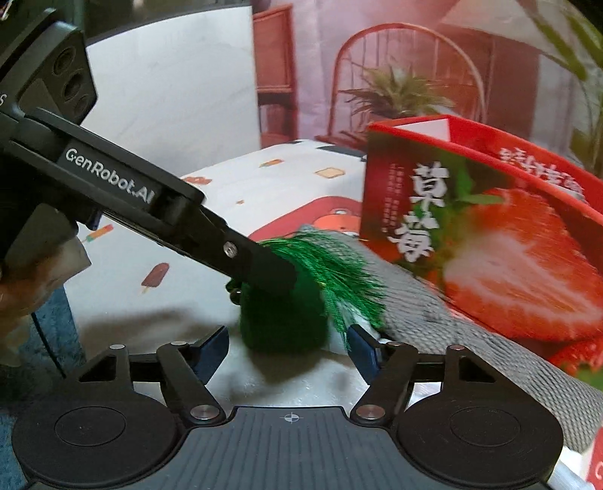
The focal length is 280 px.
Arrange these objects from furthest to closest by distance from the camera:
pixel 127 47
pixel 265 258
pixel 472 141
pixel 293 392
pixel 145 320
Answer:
pixel 127 47
pixel 472 141
pixel 145 320
pixel 293 392
pixel 265 258

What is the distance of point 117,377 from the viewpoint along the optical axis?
63mm

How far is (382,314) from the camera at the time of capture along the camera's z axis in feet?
0.610

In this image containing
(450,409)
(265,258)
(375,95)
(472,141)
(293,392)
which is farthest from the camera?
(375,95)

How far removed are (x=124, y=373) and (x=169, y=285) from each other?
0.210 meters

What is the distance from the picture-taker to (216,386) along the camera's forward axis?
7.07 inches

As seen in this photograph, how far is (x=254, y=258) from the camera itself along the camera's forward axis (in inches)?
5.34

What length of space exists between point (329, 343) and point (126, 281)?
0.221 m

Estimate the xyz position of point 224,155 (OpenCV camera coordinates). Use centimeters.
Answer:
(-29.8, -48.5, 117.6)

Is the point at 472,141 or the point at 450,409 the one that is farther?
the point at 472,141

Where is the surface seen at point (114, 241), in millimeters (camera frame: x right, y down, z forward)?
(-243, -31, 333)

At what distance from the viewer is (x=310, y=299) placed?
17.0cm

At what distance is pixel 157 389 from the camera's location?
6.28 inches

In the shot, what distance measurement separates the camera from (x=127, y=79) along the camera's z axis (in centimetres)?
84.2

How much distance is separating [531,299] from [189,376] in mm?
229

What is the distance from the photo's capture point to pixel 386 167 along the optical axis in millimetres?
215

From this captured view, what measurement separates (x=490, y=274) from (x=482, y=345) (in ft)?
0.189

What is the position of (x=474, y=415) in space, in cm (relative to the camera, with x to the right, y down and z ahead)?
(4.2, 3.5, 4.8)

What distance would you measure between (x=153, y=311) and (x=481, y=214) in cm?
28.3

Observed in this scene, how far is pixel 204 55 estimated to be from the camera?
88.4cm

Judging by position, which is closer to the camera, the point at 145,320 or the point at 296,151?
the point at 145,320

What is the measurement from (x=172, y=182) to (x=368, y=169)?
17.6 cm

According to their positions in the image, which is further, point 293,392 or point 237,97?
point 237,97
